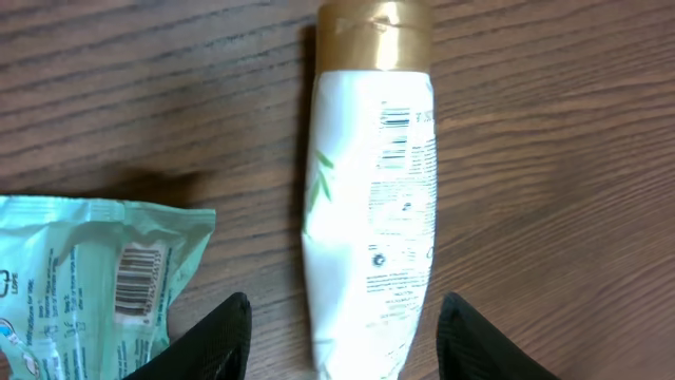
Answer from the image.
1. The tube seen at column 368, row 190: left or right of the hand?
Right
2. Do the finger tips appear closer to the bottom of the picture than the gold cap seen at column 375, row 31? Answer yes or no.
Yes
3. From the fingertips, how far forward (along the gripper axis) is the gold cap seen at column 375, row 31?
3 in
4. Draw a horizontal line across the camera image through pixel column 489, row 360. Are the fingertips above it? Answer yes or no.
Yes
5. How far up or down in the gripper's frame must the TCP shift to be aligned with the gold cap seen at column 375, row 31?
Up: 3 in
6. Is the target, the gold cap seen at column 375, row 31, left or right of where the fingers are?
Right
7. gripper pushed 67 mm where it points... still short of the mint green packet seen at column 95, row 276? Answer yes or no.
No
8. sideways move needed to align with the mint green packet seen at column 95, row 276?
Left: 3 in
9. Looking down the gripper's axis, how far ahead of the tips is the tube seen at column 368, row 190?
2 in
